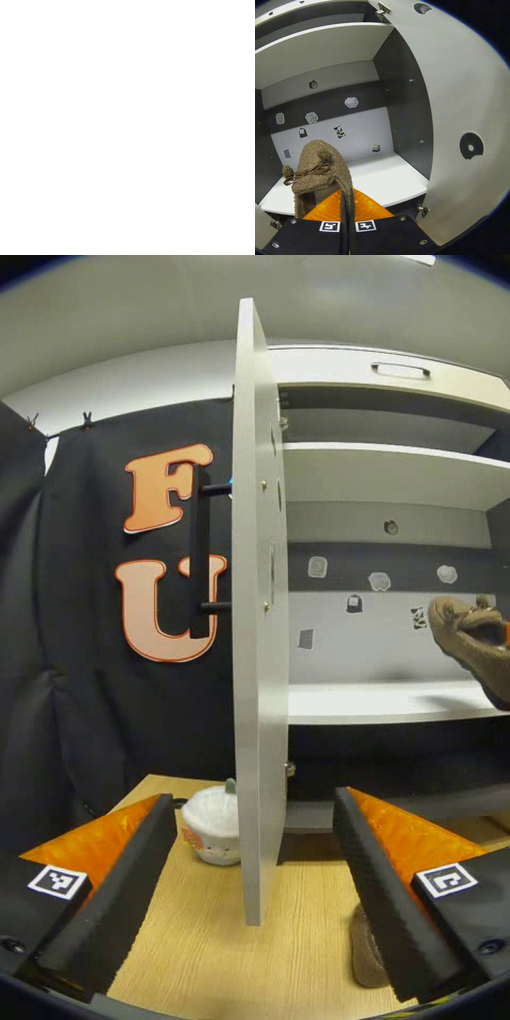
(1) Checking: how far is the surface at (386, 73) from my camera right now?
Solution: Maybe 39.5 centimetres.
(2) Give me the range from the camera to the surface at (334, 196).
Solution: The surface at (334, 196) sits about 10.3 centimetres away.
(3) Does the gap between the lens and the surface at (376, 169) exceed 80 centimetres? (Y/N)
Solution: N
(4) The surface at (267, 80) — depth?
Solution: The surface at (267, 80) sits about 26.6 centimetres away.
